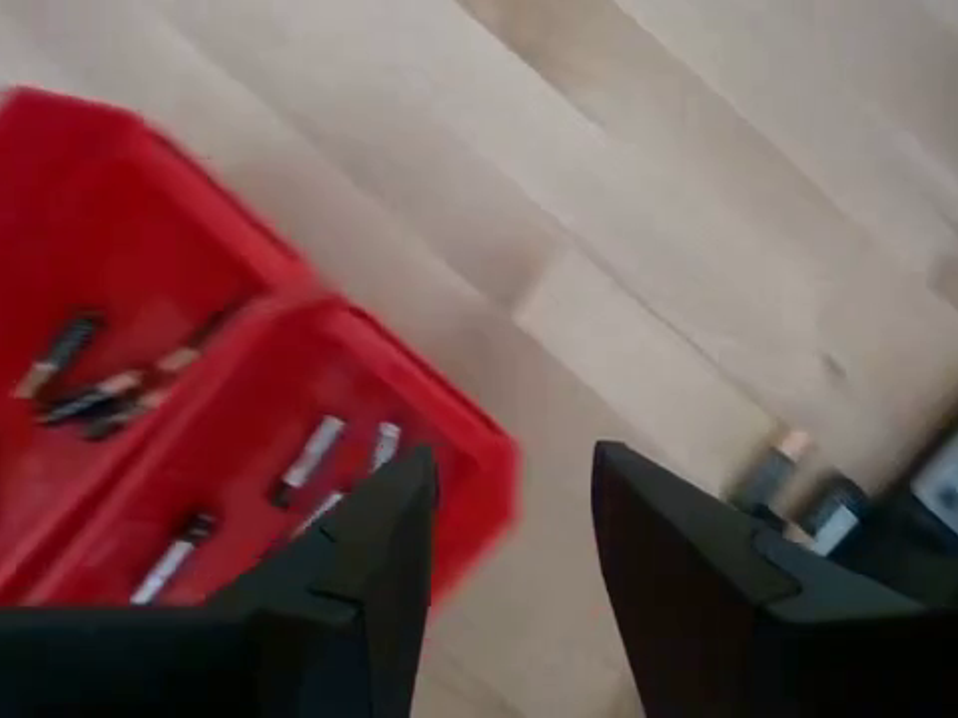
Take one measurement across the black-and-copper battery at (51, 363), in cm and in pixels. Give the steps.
Physical size ≈ 5.1 cm
Opposite edges: (21, 398), (96, 313)
Size in pixels = √((96 − 21)² + (398 − 313)²) = 113 px
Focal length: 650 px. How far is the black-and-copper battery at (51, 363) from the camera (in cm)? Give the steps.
Distance = focal length × physical size ÷ size in pixels = 650 × 5.1 ÷ 113 = 29.3 cm
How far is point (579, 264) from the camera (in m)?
0.30
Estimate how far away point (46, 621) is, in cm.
3.4
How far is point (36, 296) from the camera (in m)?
0.27
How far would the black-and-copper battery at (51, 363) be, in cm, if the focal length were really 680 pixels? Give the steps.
Distance = focal length × physical size ÷ size in pixels = 680 × 5.1 ÷ 113 = 30.7 cm
